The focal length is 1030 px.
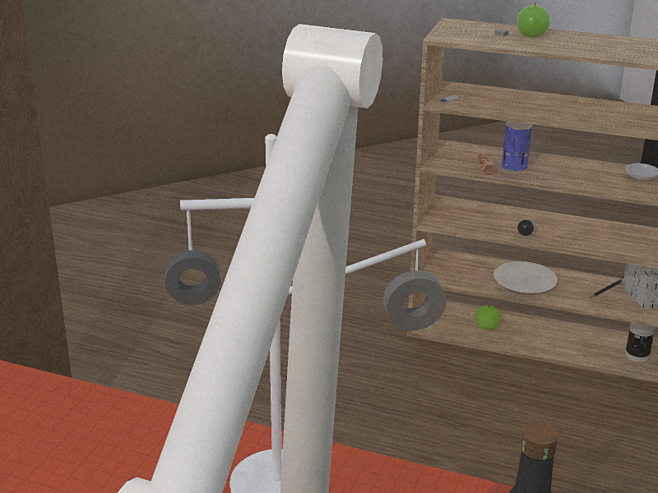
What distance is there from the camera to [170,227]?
3464 mm

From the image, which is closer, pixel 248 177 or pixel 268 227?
pixel 268 227

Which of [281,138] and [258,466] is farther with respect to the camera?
[258,466]

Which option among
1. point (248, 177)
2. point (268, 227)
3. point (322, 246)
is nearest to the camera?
point (268, 227)

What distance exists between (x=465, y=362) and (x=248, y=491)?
1596 mm

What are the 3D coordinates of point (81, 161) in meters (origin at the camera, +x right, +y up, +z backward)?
(-0.859, 0.295, -3.570)

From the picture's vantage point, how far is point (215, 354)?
0.659 metres

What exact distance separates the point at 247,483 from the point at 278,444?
0.229 ft

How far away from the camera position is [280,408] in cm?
122.3

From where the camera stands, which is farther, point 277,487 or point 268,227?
point 277,487

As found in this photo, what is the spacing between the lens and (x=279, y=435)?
4.069 feet

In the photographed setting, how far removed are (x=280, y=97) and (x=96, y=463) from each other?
2631 mm

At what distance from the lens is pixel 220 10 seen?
11.678ft

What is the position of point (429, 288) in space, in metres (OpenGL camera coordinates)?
(0.113, -0.047, -1.156)

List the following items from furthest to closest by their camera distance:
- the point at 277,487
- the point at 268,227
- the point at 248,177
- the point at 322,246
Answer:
the point at 248,177 > the point at 277,487 > the point at 322,246 > the point at 268,227

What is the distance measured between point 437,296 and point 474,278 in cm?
168.8

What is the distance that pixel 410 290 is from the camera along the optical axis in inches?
45.38

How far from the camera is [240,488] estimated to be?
1.262 metres

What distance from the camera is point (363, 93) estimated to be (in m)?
0.780

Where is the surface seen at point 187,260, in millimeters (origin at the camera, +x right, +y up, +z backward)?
(-151, -15, -1094)

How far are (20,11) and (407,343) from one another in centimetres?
139.0

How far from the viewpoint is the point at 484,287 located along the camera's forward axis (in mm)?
2781

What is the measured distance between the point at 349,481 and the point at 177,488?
2.314ft
